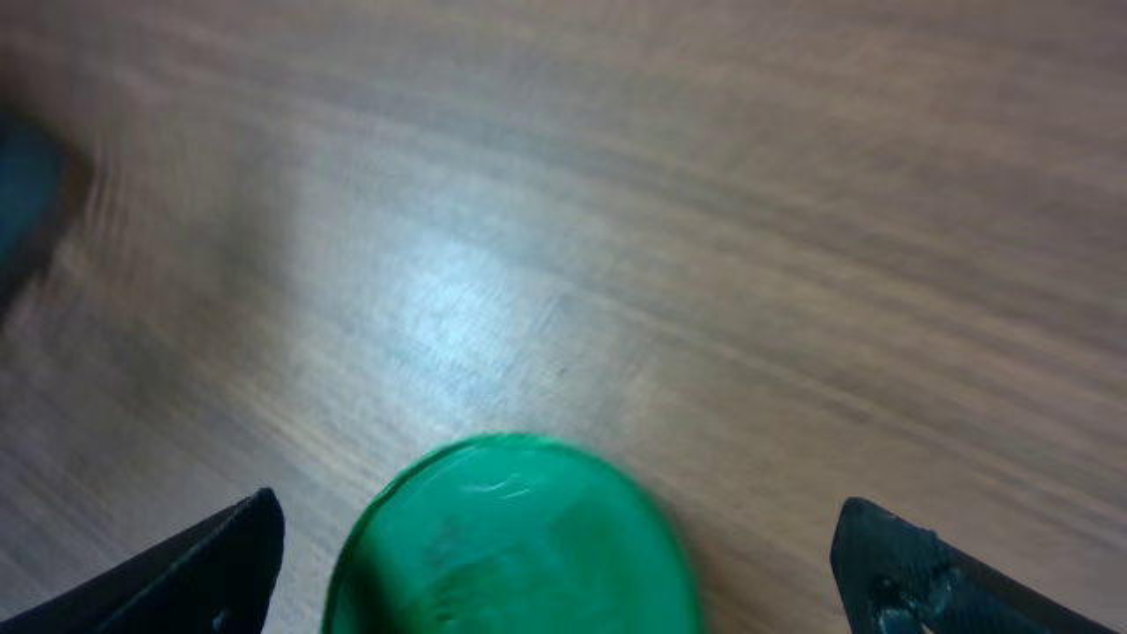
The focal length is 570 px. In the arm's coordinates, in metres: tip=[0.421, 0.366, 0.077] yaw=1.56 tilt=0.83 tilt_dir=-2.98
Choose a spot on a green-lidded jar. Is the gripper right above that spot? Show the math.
Green-lidded jar: pixel (511, 539)
Where the gripper would land: (559, 525)
Gap right in the image ≈ -0.009 m
Gap up in the image ≈ -0.002 m
Image right, in the arm's axes = (cos(yaw), sin(yaw)) = (cos(1.56), sin(1.56)) = (0.011, 1.000)
Image up, in the arm's axes = (-sin(yaw), cos(yaw)) = (-1.000, 0.011)
Move = gap right × image right + gap up × image up = -0.009 × (0.011, 1.000) + (-0.002) × (-1.000, 0.011) = (0.002, -0.009) m
New position = tip + move = (0.421, 0.366) + (0.002, -0.009) = (0.423, 0.357) m
Length of the move = √(0.002² + (-0.009)²) = 0.009 m
Lined up (within 0.02 m)? 0.009 < 0.02, so yes
